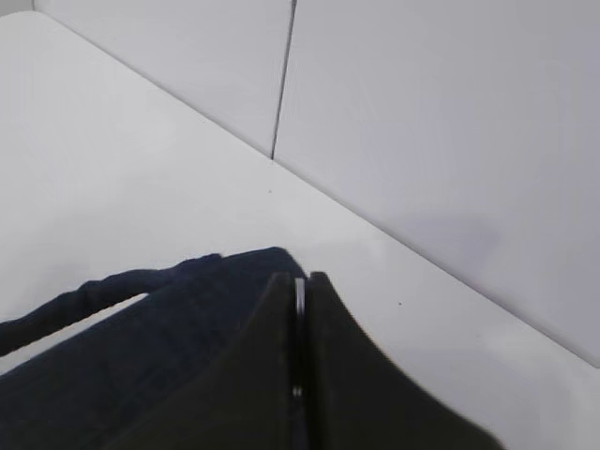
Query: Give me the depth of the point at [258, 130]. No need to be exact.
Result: 47 cm
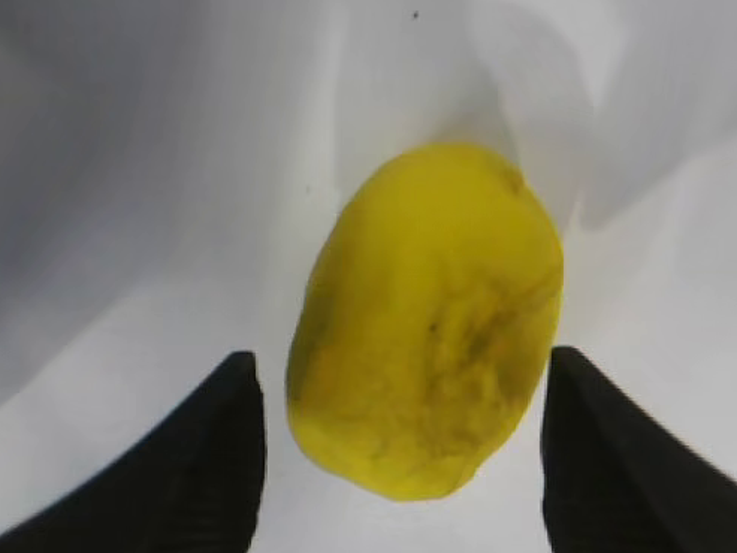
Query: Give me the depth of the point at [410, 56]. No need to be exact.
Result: 14 cm
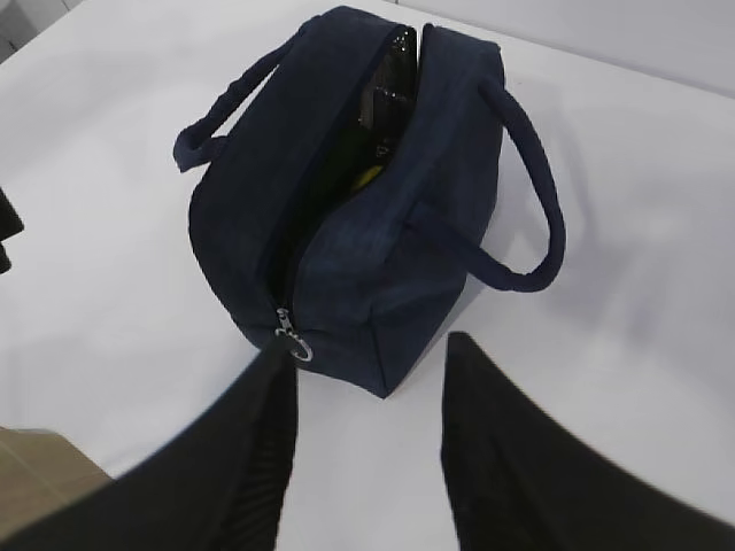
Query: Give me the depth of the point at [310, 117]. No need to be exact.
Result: 34 cm
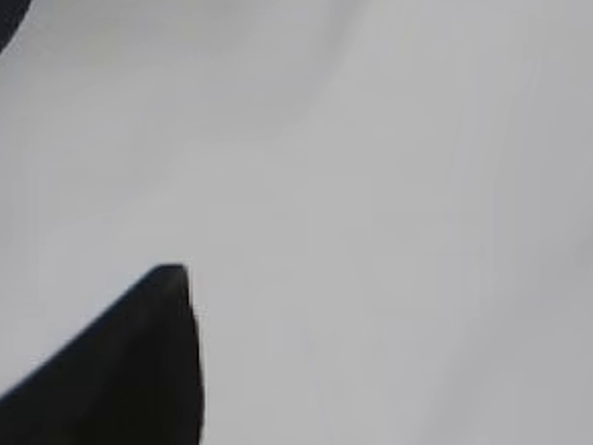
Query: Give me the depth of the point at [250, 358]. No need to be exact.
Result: 43 cm
